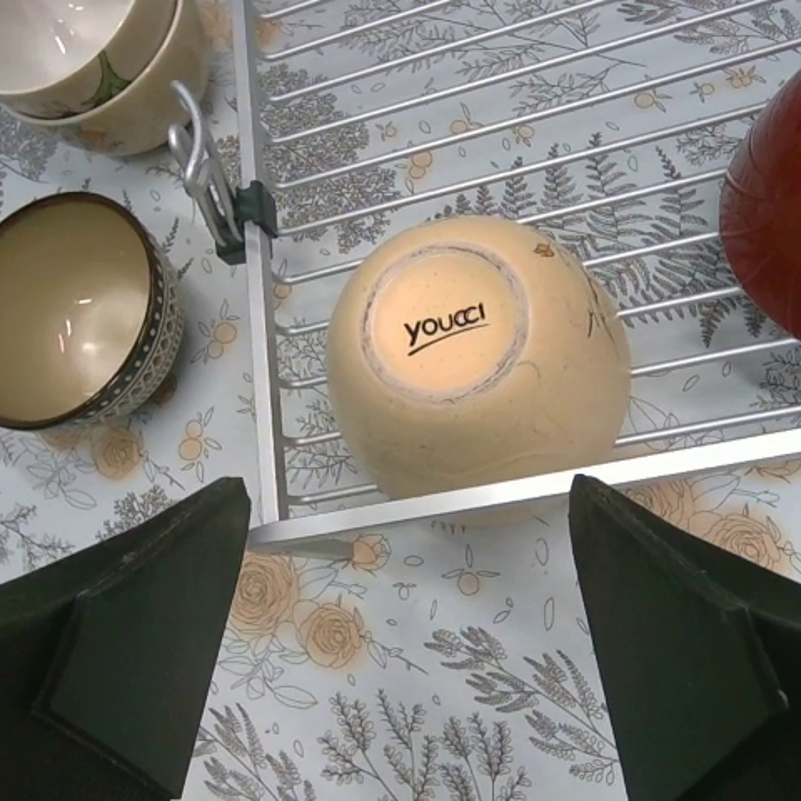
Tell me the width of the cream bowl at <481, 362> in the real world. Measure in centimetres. Approx. 9.7 cm.
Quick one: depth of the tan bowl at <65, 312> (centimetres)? Approx. 33.4 cm.
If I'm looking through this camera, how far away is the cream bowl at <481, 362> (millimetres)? Approx. 182 mm.
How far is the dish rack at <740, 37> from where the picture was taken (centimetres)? Approx. 30.0 cm.
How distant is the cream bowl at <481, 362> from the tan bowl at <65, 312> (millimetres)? Approx. 251 mm.
